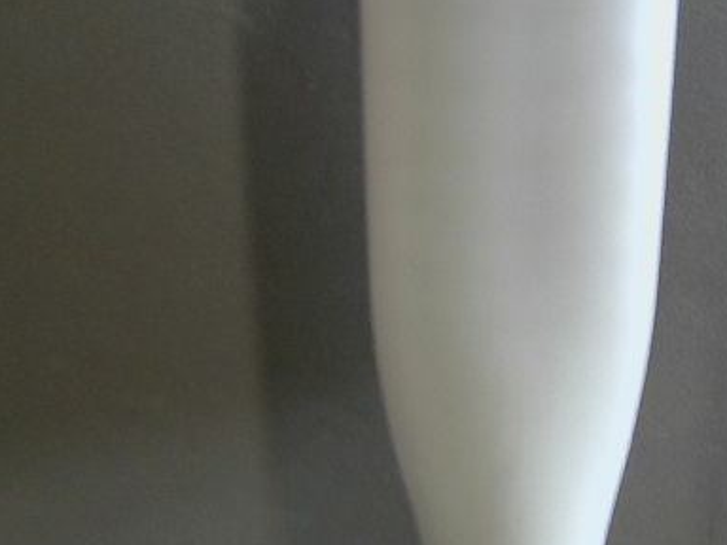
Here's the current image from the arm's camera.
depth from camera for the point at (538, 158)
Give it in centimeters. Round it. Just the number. 11
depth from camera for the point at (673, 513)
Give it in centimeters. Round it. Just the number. 19
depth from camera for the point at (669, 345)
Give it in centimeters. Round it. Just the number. 18
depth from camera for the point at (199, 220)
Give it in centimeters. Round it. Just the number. 19
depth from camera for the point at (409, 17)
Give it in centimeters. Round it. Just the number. 11
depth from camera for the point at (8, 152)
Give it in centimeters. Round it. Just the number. 19
